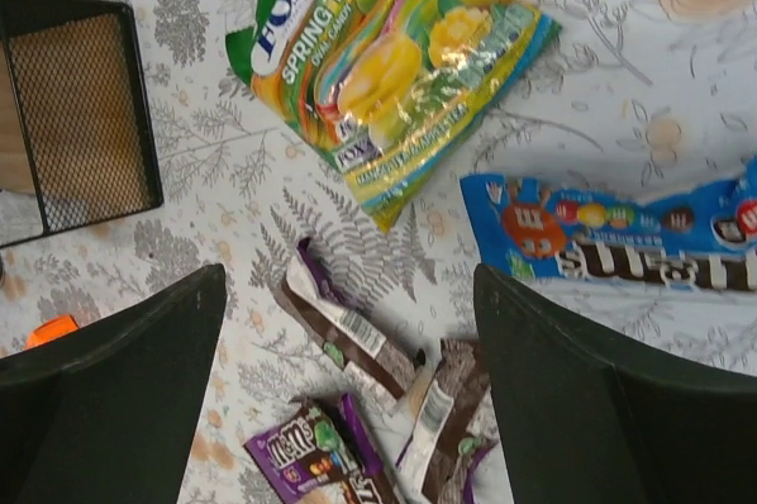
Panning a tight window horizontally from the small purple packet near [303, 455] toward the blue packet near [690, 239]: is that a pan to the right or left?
right

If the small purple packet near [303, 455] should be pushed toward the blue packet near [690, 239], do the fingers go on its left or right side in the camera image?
left

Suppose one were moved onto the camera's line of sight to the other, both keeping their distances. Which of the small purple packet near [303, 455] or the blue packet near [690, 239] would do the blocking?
the blue packet

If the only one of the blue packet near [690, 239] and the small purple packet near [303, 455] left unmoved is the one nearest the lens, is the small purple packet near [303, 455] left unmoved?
no

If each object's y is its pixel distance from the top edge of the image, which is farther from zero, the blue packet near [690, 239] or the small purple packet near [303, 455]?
the small purple packet

